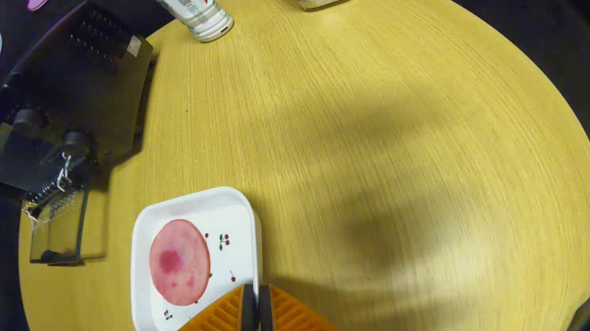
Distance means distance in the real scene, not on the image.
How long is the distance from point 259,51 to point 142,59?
0.21 m

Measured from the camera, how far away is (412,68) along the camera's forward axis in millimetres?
205

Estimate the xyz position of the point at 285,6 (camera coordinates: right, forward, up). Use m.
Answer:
(-0.004, 0.306, 0.261)

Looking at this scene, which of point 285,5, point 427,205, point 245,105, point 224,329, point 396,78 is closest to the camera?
point 224,329

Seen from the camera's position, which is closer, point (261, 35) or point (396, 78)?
point (396, 78)

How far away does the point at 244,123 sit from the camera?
0.801 ft

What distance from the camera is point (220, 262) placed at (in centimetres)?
17.4

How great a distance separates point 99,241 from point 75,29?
1.096 ft

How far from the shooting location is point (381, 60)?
21.9 centimetres

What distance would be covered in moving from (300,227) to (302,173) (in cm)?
4.8

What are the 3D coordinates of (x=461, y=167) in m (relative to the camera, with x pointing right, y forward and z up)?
(0.124, 0.164, 0.001)

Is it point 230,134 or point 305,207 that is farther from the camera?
point 230,134

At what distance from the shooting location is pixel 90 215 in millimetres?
285

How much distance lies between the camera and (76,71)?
197 millimetres

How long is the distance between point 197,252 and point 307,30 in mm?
290

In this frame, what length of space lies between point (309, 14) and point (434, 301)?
362 mm

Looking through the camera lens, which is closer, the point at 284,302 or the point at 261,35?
the point at 284,302

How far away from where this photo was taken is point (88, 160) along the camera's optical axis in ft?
0.84

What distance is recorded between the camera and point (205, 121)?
0.26 m

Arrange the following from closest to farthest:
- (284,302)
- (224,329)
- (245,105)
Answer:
1. (224,329)
2. (284,302)
3. (245,105)

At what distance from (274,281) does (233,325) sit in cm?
8.8

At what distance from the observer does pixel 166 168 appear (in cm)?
26.1

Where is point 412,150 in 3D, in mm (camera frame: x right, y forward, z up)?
(89, 181, 14)
